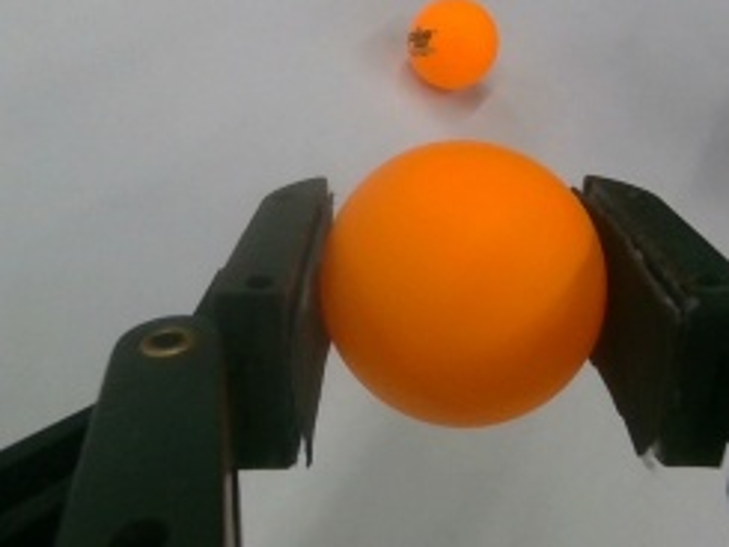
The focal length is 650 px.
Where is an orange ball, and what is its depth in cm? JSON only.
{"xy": [450, 40], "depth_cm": 26.9}
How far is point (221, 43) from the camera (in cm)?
27.1
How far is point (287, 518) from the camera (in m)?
0.173
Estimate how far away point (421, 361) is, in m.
0.069
